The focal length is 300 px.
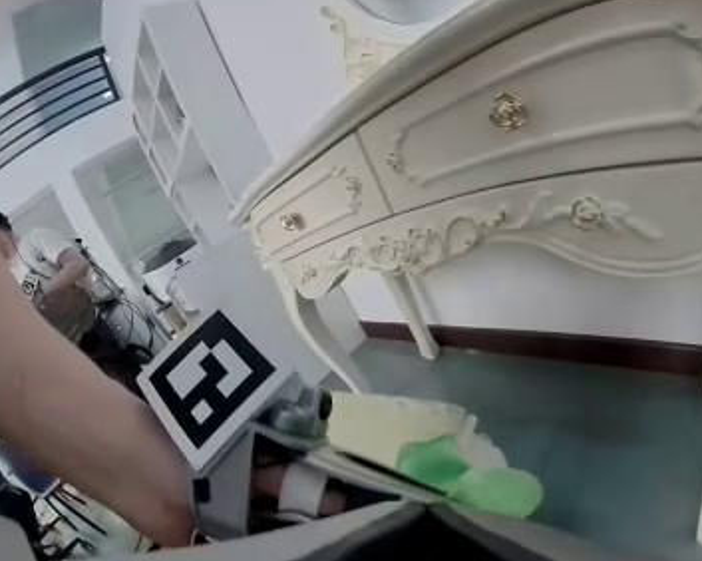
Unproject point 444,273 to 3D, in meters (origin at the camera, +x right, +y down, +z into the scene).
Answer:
(0.307, -0.030, 0.970)

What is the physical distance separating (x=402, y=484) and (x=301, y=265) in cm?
53.4

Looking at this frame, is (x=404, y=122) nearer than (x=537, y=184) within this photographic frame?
No

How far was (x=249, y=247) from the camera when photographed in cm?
131.0

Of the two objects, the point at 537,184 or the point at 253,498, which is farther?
the point at 537,184

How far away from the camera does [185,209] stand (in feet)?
6.240

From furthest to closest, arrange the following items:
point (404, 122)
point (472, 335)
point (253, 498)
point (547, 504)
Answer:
point (472, 335), point (547, 504), point (404, 122), point (253, 498)

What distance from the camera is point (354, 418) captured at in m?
0.345

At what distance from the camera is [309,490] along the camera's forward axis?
4.68 inches

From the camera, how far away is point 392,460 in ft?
0.847

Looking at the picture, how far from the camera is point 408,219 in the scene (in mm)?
394

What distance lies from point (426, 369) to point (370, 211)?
0.819 meters

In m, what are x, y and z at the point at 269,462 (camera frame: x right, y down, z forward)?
(-0.043, 0.084, 0.128)

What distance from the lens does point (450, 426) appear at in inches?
10.94

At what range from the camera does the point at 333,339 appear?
851 millimetres

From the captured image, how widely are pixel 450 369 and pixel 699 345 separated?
0.788m

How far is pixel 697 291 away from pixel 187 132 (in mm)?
1837

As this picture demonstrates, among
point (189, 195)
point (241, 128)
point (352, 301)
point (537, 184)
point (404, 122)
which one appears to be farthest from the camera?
point (189, 195)

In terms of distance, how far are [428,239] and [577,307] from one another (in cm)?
57.5

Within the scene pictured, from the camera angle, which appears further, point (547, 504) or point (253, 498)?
point (547, 504)

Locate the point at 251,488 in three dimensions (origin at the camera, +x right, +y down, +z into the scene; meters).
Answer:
(-0.049, 0.089, 0.114)

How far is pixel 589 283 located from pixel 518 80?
628 millimetres

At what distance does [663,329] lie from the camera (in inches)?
18.62
